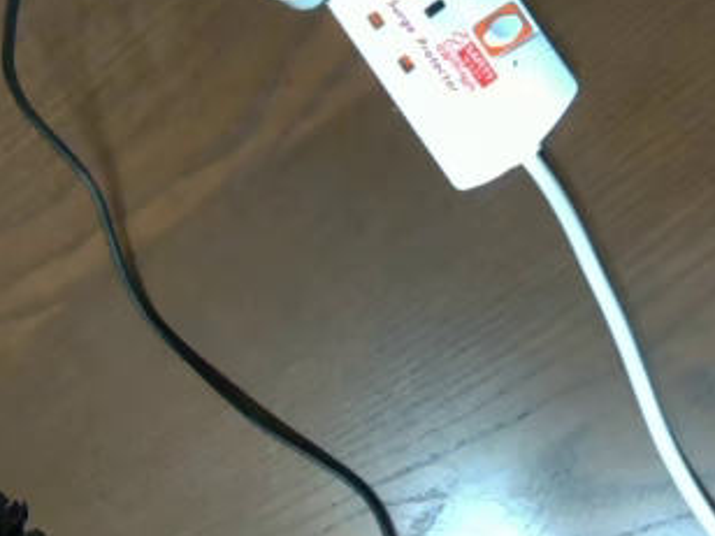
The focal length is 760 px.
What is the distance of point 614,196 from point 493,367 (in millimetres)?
94

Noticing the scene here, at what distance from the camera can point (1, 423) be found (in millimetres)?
405

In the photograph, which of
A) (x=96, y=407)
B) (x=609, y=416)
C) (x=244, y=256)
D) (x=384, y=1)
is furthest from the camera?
(x=96, y=407)

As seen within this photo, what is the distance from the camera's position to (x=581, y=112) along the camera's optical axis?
32.5 cm

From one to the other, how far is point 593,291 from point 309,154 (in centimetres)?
14.2

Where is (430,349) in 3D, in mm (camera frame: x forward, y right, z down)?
(351, 34, 38)

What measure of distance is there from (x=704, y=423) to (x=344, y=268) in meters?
0.175

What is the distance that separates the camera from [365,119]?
0.342 meters

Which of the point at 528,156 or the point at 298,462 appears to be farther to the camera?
the point at 298,462

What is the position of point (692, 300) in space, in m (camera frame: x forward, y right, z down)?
(0.326, 0.146, 0.014)

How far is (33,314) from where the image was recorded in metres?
0.392

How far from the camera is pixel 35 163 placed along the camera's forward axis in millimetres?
379

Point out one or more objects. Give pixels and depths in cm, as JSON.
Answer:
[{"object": "socket", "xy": [425, 10], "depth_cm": 30.7}]

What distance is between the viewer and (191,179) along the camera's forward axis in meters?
0.363

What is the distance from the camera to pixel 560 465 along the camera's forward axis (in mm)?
347

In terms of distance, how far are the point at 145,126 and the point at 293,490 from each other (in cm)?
19.3

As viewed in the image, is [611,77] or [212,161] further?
[212,161]

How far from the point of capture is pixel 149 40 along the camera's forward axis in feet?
1.173
